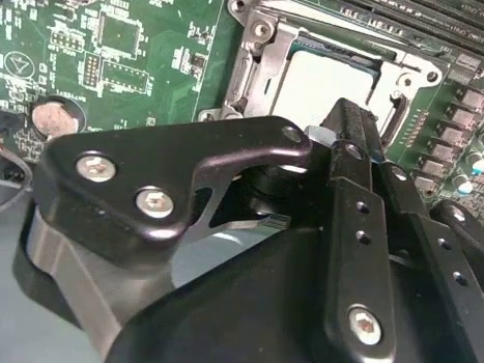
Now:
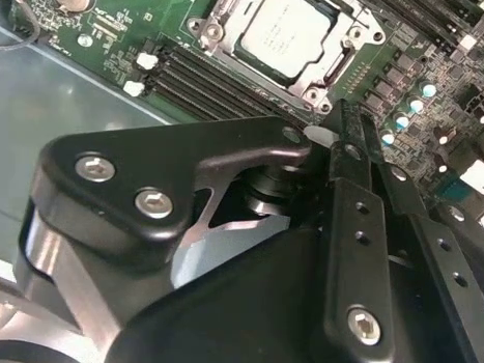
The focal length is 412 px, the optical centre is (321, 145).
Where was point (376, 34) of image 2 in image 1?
[430, 74]
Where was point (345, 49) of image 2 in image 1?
[395, 101]
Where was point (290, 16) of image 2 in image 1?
[321, 82]
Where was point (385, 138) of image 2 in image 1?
[462, 187]
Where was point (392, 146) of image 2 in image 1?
[471, 192]
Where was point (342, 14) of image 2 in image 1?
[385, 63]
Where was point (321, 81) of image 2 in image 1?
hidden
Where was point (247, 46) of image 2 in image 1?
hidden
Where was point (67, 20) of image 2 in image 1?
hidden
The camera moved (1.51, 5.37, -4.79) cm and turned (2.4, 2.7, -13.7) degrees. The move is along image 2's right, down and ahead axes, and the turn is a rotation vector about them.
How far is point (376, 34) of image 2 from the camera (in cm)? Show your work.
Match in image 1: (430, 74)
Lens distortion: small
With the camera's turn undone = (430, 74) rotated by (-2.4, -2.7, 13.7) degrees = (421, 117)
Disparity in y = 117 - 34 = 83 px
Pixels from centre = 117 - 145 = -28 px
Depth = (focal length * move down - pixels from centre * move ahead) / disparity = (412 * 5.37 - (-28) * (-4.79)) / 83 = (2212.44 - 134.12) / 83 = 2078.32 / 83 = 25.0 cm
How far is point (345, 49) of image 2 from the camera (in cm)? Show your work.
Match in image 1: (395, 101)
Lens distortion: small
With the camera's turn undone = (395, 101) rotated by (-2.4, -2.7, 13.7) degrees = (381, 135)
Disparity in y = 135 - 49 = 86 px
Pixels from centre = 135 - 145 = -10 px
Depth = (focal length * move down - pixels from centre * move ahead) / disparity = (412 * 5.37 - (-10) * (-4.79)) / 86 = (2212.44 - 47.9) / 86 = 2164.54 / 86 = 25.2 cm
